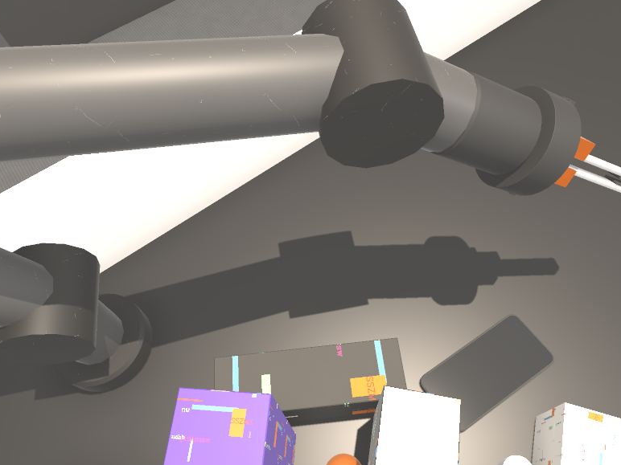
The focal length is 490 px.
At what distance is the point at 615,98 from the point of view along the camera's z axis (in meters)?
0.728

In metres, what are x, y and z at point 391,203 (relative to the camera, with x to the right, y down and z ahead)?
(0.109, -0.039, 0.660)

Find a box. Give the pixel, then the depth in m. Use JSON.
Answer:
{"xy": [317, 377], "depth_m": 0.483}

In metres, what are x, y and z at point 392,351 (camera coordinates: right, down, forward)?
(0.083, 0.119, 0.492)

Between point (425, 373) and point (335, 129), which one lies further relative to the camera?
point (425, 373)

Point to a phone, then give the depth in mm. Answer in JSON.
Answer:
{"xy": [489, 369], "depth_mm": 537}

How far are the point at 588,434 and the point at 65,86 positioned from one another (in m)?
0.489

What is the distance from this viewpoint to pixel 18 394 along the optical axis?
0.561 meters

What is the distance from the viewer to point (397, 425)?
1.254ft

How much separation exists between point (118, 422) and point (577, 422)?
0.463 meters

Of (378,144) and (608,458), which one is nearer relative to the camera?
(378,144)

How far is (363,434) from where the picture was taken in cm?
51.8

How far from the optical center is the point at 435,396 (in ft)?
1.284

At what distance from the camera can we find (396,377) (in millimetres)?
479

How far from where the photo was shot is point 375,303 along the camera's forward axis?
0.590 m

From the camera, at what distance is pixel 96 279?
0.487 meters

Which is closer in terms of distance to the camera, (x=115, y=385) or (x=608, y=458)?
(x=608, y=458)

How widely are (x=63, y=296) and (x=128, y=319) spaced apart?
0.427ft

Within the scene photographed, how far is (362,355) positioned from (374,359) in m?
0.012
